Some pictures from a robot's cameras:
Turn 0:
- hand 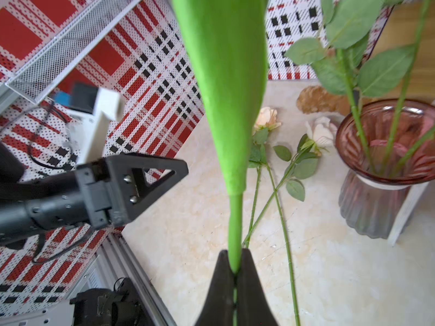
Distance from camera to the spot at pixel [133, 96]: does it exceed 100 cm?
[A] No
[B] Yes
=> A
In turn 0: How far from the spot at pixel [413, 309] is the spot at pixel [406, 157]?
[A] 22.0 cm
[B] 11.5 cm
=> A
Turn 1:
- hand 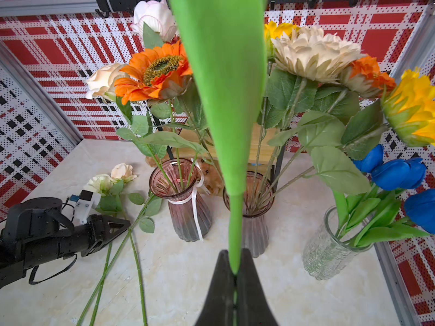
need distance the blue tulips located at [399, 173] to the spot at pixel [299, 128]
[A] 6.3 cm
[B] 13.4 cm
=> B
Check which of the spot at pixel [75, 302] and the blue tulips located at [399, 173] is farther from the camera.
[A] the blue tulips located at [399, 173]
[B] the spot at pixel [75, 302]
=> B
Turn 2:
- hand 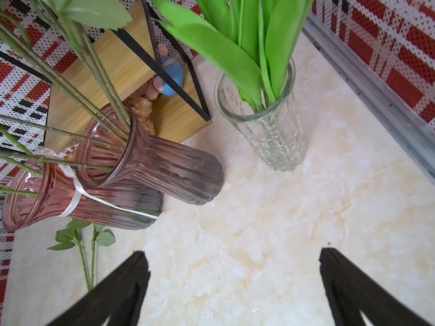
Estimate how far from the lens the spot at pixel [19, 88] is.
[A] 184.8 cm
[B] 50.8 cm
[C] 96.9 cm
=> B
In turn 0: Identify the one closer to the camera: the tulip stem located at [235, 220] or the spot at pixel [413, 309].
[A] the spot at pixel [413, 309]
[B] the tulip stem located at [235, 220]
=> B
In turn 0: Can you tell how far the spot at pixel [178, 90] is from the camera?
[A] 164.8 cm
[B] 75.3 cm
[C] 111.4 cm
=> B
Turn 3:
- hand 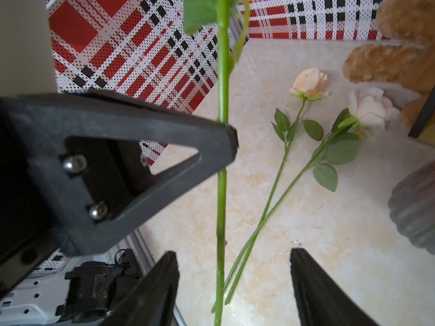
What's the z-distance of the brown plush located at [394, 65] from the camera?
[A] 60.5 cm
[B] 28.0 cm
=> B
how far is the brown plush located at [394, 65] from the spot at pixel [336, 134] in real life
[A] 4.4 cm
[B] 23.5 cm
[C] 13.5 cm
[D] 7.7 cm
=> C
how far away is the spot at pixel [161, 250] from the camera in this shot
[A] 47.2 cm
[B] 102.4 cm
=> A
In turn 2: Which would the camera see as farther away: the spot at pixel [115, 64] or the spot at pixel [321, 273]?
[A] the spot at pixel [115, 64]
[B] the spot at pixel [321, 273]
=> A
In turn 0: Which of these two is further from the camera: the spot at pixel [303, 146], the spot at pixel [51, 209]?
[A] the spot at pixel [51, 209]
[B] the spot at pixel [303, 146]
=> B
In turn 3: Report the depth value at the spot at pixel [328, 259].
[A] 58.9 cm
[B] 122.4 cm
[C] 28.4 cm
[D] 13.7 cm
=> C
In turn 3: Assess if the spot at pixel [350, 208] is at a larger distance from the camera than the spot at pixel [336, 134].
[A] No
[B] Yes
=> A
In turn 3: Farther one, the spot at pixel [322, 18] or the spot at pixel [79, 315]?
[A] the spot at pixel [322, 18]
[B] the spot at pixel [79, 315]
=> A
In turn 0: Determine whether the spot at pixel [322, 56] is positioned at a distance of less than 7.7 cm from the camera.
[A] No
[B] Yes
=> A
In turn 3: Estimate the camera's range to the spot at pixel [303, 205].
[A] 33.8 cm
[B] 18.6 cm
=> A
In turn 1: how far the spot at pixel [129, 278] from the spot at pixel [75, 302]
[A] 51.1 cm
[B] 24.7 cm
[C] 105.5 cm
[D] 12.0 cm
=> D
